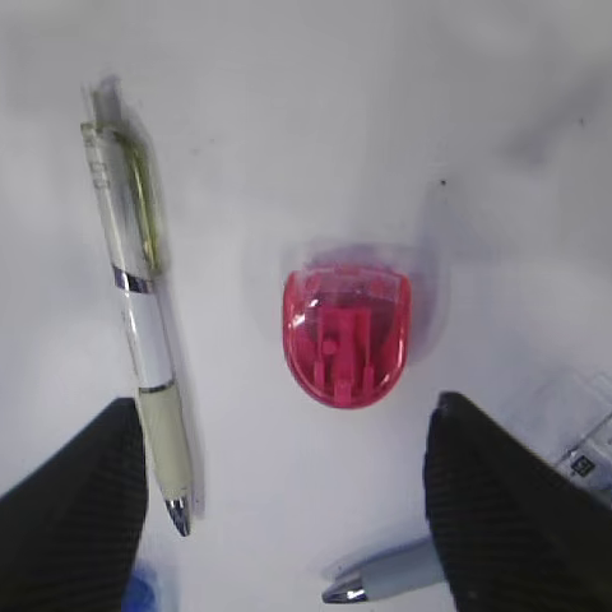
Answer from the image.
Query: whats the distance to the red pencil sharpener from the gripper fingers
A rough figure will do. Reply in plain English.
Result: The straight-line distance between the gripper tips and the red pencil sharpener is 61 millimetres.
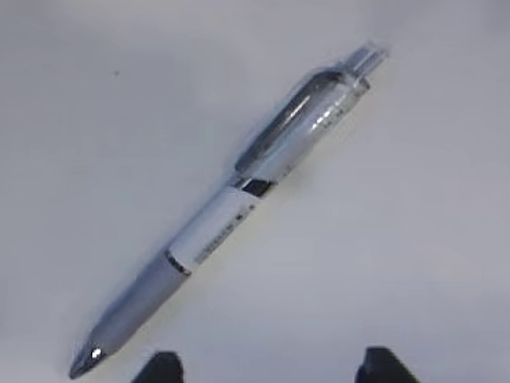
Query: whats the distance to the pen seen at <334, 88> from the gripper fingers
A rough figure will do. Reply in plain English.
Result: The straight-line distance between the gripper tips and the pen seen at <334, 88> is 115 millimetres.
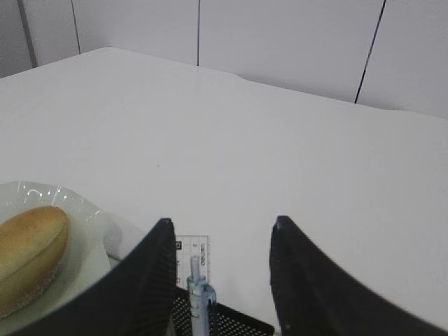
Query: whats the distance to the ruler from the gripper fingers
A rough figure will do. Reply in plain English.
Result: The straight-line distance between the gripper tips and the ruler is 90 millimetres.
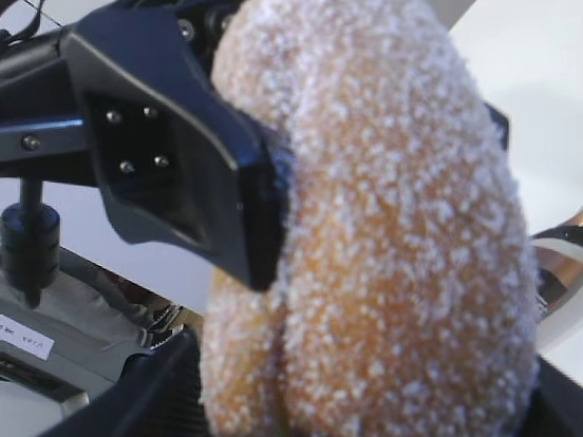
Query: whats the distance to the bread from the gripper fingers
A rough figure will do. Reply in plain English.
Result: The straight-line distance between the gripper tips and the bread is 46 millimetres.
